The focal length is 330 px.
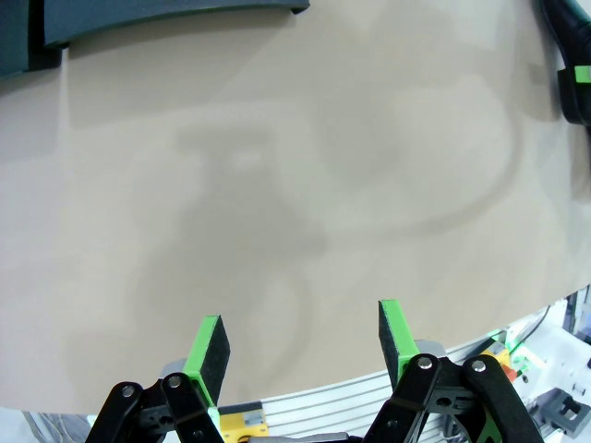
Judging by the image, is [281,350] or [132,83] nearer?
[132,83]

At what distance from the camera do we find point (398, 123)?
317 millimetres

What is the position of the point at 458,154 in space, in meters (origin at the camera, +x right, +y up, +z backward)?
(0.180, 0.081, -0.339)

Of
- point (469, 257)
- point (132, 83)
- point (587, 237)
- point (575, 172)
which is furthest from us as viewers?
point (587, 237)

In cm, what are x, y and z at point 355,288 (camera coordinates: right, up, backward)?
(6.1, -6.4, -34.1)

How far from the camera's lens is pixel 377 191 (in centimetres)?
32.6

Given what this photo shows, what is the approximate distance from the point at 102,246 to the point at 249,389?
0.706 feet

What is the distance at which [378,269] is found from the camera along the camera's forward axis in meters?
0.343

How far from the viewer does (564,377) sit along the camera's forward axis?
471mm

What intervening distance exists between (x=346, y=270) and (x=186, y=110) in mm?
217

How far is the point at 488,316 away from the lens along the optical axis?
1.305 ft

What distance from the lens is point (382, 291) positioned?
349 millimetres

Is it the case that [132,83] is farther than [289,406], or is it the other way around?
[289,406]

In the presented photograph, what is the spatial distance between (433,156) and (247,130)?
0.642ft

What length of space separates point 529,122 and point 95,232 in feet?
1.726

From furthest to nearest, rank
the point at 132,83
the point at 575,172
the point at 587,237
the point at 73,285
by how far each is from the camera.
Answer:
the point at 587,237
the point at 575,172
the point at 73,285
the point at 132,83

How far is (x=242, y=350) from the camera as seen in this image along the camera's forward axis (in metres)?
0.327

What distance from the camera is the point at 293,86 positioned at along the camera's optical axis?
0.289 meters

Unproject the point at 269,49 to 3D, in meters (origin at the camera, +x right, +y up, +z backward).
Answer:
(-0.026, 0.163, -0.277)

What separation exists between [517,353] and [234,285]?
652 millimetres

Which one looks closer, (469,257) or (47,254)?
(47,254)

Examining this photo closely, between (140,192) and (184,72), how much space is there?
0.375 feet

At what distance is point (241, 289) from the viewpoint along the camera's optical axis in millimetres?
315
